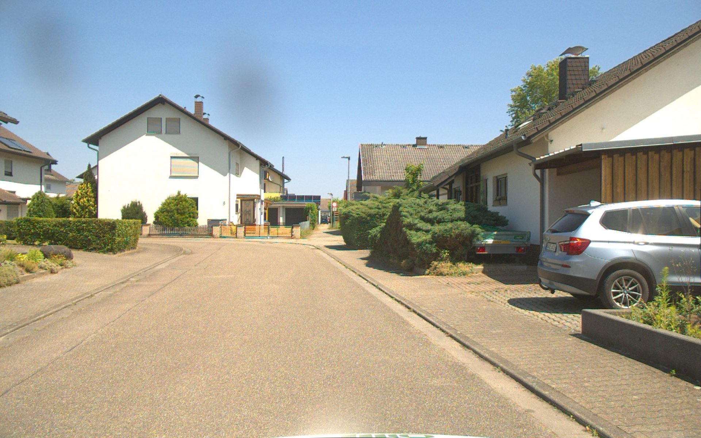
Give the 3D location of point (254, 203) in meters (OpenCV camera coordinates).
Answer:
(-8.22, -0.93, 47.48)

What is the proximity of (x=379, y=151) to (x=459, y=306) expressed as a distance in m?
38.8

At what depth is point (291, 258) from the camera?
2084 cm

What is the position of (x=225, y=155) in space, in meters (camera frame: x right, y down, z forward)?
(-9.37, -4.11, 42.22)

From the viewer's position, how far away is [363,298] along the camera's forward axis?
11.3 metres

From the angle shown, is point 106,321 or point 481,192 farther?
point 481,192

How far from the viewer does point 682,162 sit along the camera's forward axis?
12.2 meters

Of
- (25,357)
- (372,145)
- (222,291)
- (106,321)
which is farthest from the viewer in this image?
(372,145)

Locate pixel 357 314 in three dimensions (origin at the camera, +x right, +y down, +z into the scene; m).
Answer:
(0.03, 1.49, 9.34)

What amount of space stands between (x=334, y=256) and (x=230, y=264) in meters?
5.02

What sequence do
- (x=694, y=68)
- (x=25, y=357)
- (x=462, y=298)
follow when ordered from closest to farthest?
(x=25, y=357), (x=462, y=298), (x=694, y=68)

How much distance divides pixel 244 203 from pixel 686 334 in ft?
141

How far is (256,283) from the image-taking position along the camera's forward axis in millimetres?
13449

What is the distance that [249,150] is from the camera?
152 feet

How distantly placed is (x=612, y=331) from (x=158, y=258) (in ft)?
59.6

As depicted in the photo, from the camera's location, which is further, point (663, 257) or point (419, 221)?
point (419, 221)

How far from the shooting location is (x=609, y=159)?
1219 centimetres

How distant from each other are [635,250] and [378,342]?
4.39 m

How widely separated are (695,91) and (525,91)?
56762 millimetres

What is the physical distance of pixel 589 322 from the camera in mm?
7520

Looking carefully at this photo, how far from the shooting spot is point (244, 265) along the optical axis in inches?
724

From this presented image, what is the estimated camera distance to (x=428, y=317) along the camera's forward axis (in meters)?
9.30

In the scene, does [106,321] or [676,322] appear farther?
[106,321]
